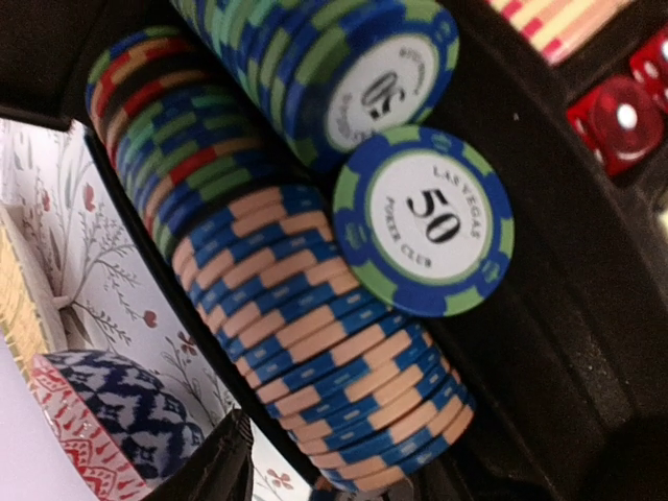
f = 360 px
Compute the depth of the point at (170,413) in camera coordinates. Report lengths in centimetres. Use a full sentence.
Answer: The point at (170,413) is at a depth of 11.2 cm.
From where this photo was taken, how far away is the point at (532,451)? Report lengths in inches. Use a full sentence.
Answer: Relative to the camera, the point at (532,451) sits at a depth of 2.9 in.
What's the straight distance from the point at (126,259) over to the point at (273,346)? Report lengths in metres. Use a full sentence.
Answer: A string stretched from the point at (126,259) to the point at (273,346) would measure 0.126 m.
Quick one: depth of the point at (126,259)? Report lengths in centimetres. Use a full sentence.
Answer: Seen from the camera, the point at (126,259) lies at a depth of 15.1 cm.
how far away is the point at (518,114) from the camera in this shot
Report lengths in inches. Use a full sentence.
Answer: The depth of the point at (518,114) is 2.4 in.
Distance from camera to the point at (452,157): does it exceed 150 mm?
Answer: No
